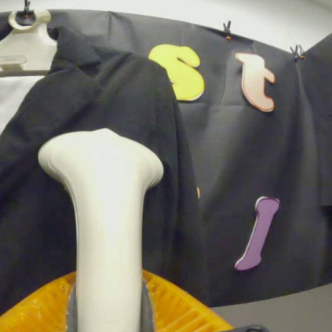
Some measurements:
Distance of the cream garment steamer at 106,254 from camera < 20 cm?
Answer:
yes
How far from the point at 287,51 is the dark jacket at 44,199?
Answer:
127.8 cm
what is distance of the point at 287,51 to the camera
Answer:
100.9 cm
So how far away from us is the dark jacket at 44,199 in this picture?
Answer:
20.1 cm
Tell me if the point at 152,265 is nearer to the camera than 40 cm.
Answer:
yes
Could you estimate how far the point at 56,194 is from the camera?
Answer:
20.6 cm
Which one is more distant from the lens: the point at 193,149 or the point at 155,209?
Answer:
the point at 193,149
